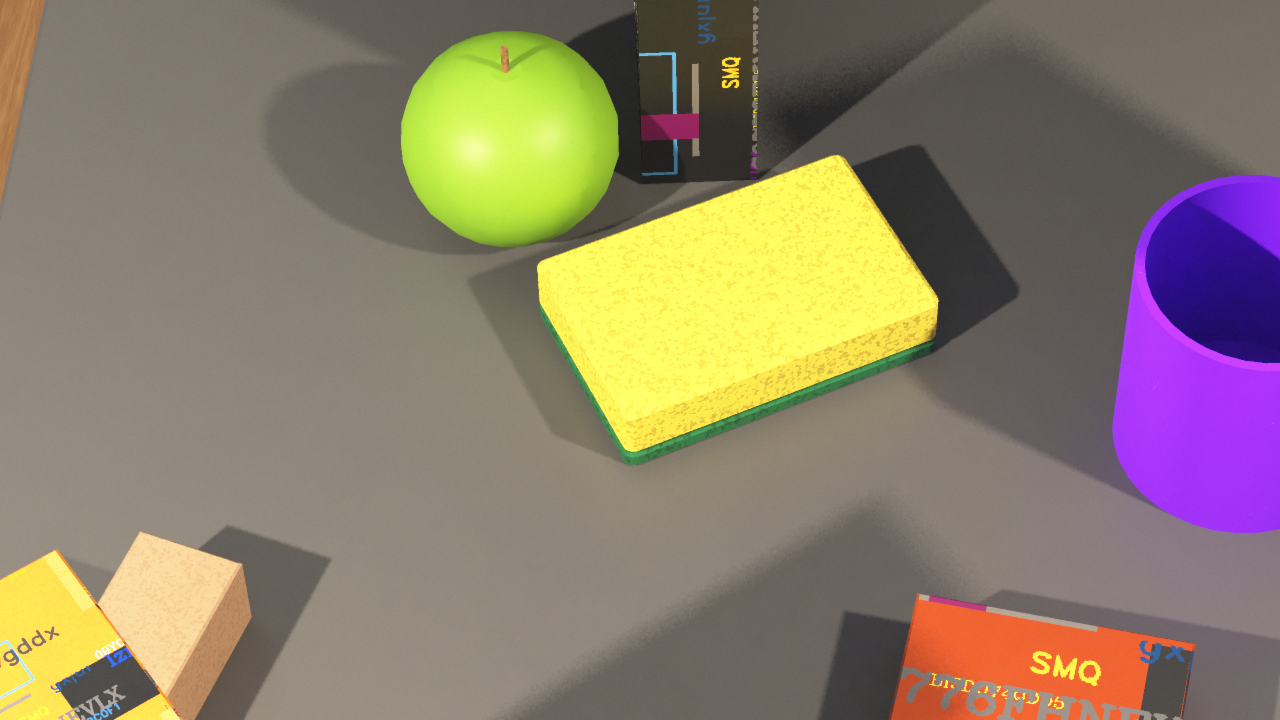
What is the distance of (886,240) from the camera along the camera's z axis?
3.892 ft

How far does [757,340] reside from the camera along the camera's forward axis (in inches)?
45.73

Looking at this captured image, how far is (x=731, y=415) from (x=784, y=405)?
0.064ft

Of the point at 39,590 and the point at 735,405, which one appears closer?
the point at 39,590

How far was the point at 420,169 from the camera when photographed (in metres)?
1.189

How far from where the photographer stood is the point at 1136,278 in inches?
43.45

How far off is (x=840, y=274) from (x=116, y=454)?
238 millimetres

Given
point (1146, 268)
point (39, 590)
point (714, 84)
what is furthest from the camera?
point (714, 84)

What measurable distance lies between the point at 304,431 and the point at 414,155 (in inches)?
3.79

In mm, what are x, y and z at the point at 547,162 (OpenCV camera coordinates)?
(-30, -63, 1176)

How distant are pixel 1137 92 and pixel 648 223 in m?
0.187

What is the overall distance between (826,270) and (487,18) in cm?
18.1

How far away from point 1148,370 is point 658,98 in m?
0.195

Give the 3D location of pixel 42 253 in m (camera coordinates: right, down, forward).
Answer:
(-0.198, -0.035, 1.224)

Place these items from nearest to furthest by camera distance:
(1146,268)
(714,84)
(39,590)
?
(39,590) → (1146,268) → (714,84)

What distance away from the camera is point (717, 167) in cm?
123.2

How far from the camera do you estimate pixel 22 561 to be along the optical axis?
3.759 feet

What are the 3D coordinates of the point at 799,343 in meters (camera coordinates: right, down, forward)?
(0.050, -0.005, 1.161)

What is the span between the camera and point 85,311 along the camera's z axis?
120.8 centimetres

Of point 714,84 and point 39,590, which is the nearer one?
point 39,590

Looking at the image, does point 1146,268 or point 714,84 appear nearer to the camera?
point 1146,268

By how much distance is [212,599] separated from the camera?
43.28 inches

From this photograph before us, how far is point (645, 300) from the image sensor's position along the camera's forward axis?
117.2cm
